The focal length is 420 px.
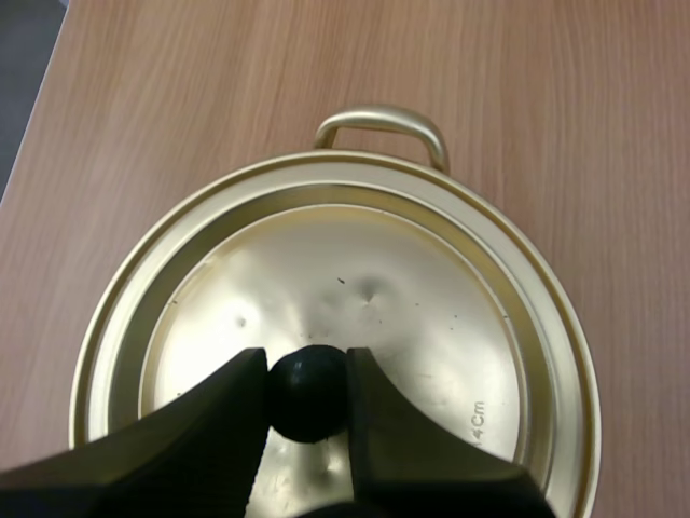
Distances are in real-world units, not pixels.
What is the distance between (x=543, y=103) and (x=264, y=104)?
0.532ft

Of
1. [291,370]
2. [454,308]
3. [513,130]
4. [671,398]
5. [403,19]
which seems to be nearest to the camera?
[291,370]

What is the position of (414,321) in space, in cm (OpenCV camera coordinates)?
(2.0, 2.1, 13.9)

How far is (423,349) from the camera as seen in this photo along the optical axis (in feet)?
0.448

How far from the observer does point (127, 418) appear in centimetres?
13.8

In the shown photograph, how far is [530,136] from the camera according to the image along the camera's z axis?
23.0 centimetres

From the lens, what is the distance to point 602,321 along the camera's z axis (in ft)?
0.674

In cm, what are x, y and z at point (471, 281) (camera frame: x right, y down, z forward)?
(3.9, 0.8, 13.8)

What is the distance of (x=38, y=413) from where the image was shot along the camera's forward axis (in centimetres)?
22.6

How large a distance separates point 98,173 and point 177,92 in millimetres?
70

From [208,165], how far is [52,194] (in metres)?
0.101

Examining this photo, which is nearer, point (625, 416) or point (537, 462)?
point (537, 462)

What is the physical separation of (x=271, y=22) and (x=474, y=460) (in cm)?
28.3

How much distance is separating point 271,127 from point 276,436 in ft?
0.594

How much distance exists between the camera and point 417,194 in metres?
0.141

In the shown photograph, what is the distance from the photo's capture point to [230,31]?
269 mm

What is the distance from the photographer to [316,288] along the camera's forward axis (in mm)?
144

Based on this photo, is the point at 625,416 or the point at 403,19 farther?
the point at 403,19

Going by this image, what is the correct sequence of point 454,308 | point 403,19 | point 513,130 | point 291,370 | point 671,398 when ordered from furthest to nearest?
1. point 403,19
2. point 513,130
3. point 671,398
4. point 454,308
5. point 291,370

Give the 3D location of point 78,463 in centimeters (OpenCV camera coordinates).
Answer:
(-3.9, 2.9, 5.9)

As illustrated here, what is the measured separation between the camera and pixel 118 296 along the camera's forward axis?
142mm

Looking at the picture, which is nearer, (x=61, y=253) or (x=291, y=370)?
(x=291, y=370)

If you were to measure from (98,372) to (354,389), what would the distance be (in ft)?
0.309
